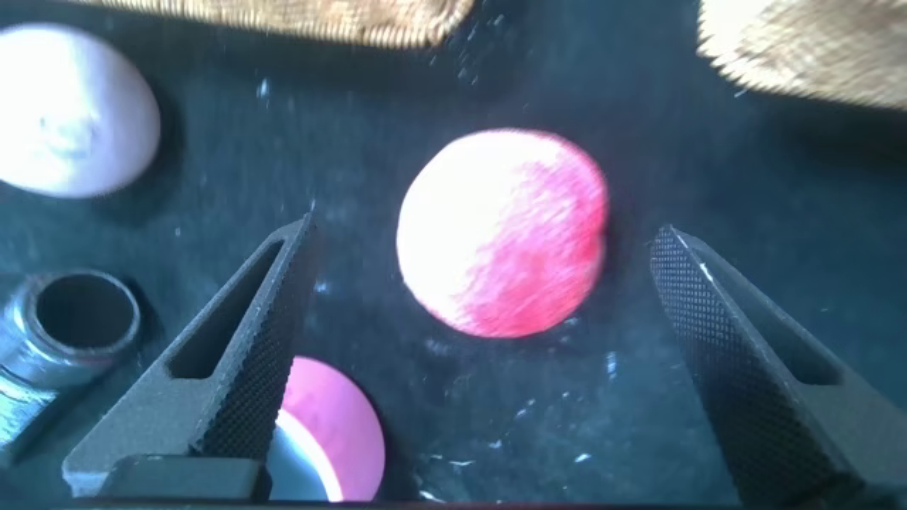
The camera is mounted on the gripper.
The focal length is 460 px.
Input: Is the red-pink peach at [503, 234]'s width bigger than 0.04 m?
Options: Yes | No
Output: Yes
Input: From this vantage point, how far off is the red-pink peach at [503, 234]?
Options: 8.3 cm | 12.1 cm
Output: 12.1 cm
